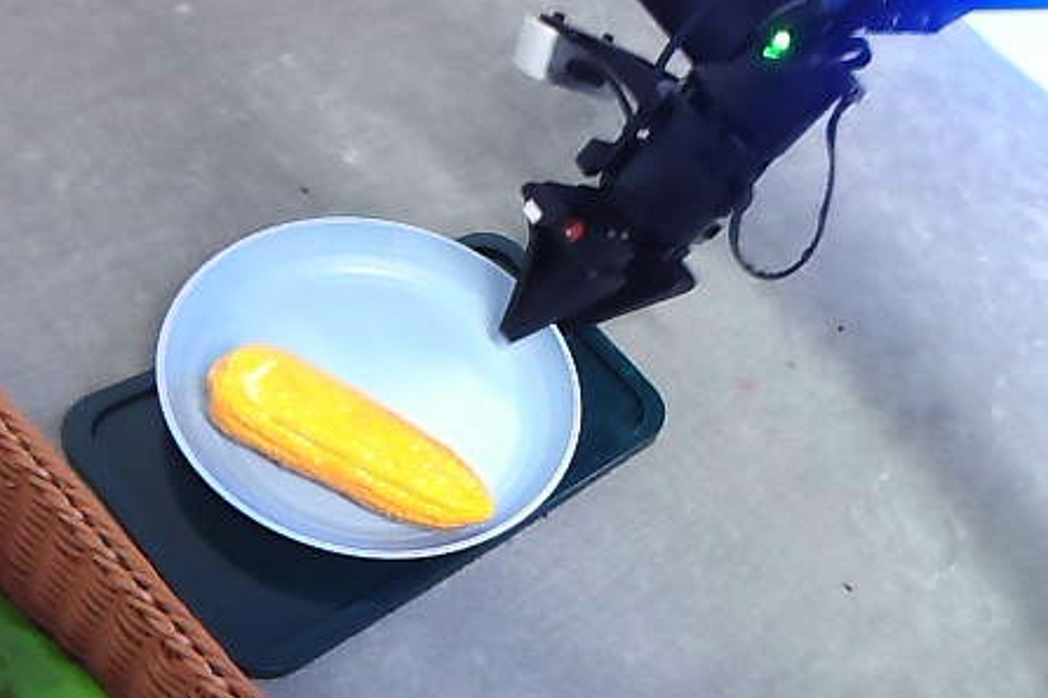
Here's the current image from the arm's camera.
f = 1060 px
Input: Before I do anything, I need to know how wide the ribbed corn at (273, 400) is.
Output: 47 mm
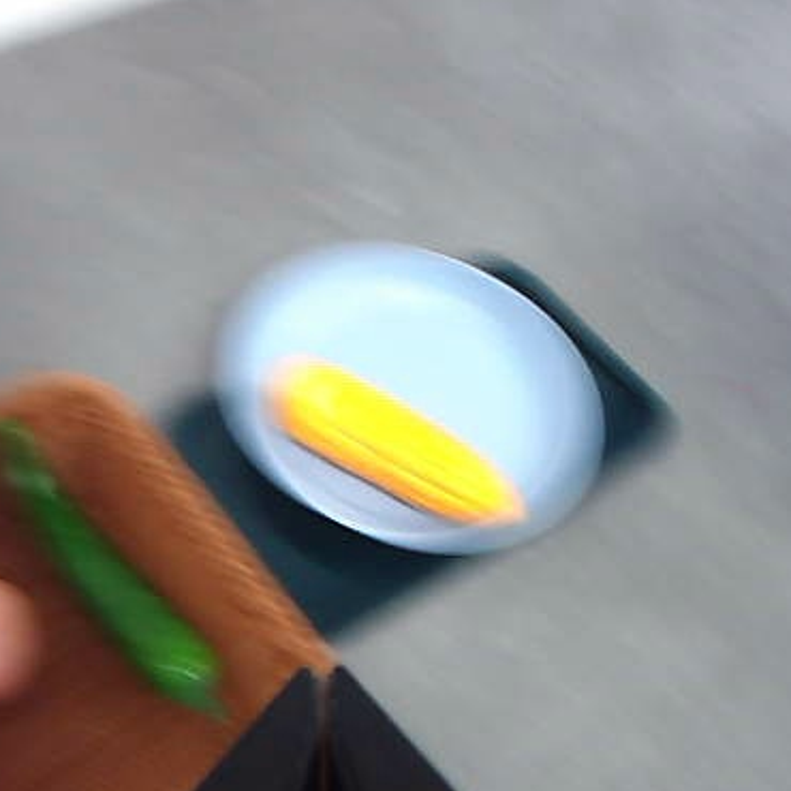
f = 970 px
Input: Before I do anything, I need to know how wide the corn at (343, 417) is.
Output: 47 mm
